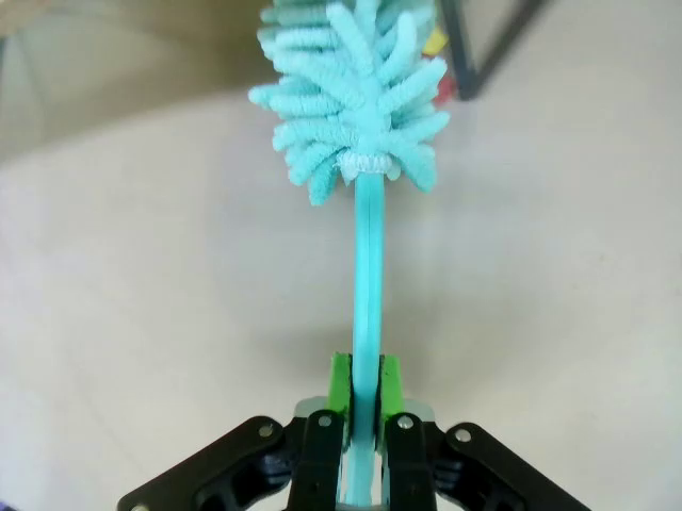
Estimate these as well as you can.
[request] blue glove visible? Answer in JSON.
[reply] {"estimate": false}
